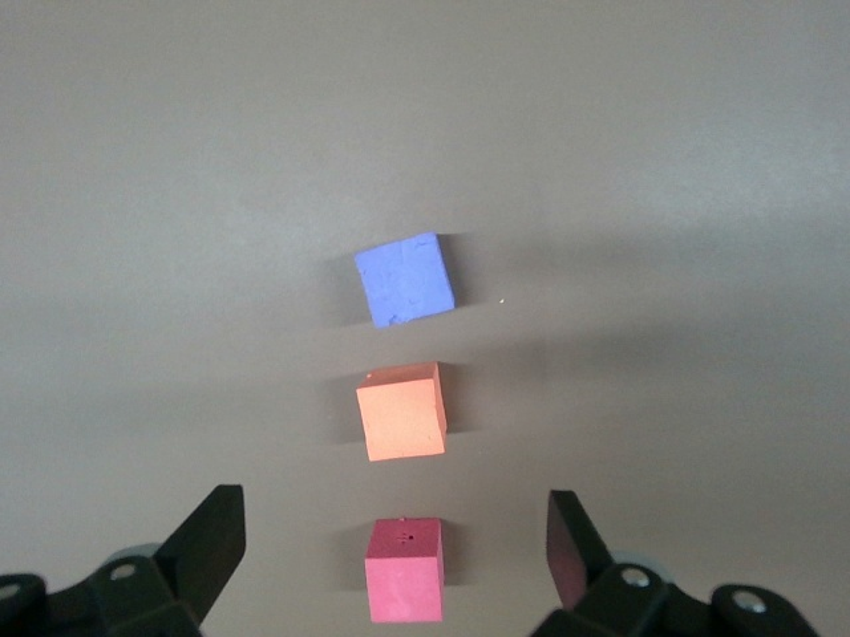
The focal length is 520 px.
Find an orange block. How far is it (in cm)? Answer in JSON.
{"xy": [403, 412], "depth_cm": 39.1}
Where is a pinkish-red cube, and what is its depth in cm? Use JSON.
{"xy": [405, 547], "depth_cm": 43.0}
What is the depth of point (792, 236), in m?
0.417
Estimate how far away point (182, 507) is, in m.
0.481
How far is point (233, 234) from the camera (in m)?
0.438
